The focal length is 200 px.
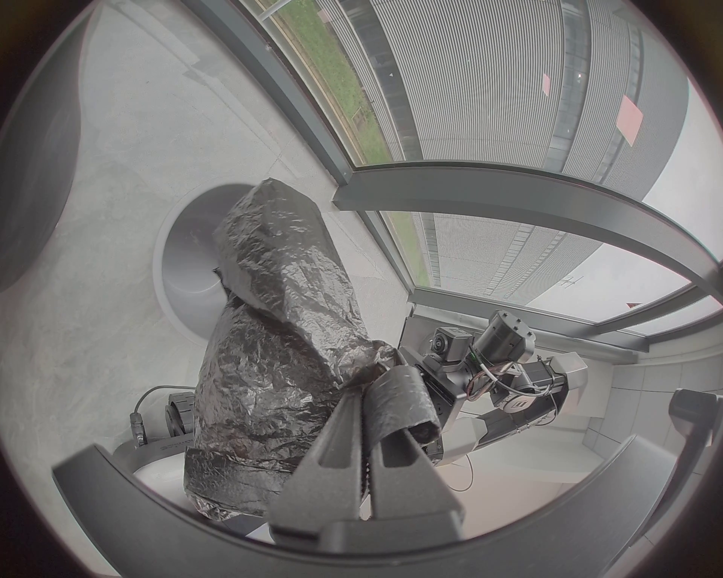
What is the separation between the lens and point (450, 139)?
46.0 centimetres

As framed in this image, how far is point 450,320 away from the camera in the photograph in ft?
6.733

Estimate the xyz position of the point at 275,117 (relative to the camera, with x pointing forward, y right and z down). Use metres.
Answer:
(0.405, -0.238, -0.481)

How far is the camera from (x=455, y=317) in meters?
2.035

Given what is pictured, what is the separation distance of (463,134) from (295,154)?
1.646 ft

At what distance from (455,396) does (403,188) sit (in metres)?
0.606

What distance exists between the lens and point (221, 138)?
0.311 metres

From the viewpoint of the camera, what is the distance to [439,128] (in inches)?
17.33

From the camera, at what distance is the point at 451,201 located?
51.0 centimetres

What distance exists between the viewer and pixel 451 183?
52.2cm

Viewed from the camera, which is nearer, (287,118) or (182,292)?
(182,292)

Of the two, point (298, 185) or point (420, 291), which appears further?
point (420, 291)

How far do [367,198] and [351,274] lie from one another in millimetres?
410

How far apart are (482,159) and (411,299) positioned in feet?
5.423

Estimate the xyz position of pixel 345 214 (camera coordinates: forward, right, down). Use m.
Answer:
(0.799, -0.067, -0.323)

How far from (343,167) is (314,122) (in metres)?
0.195

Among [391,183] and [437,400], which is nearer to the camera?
[437,400]

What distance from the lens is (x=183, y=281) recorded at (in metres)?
0.323

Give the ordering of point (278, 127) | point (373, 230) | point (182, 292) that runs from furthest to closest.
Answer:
point (373, 230)
point (278, 127)
point (182, 292)

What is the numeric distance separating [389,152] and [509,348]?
677mm

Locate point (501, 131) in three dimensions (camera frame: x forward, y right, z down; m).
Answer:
(0.366, 0.379, -0.431)

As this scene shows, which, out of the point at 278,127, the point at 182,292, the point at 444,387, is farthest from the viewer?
the point at 278,127

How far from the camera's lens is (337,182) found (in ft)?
2.279
